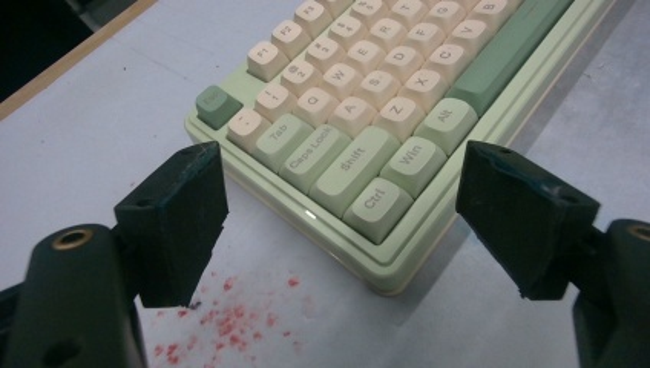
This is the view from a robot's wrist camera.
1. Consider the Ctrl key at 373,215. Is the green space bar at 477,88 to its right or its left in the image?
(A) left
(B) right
B
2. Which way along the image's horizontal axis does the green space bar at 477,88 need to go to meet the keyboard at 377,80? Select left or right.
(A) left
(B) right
A
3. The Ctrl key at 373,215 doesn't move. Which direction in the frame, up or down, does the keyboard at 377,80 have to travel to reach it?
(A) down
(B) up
A
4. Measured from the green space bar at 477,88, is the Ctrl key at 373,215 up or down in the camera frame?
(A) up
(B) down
B
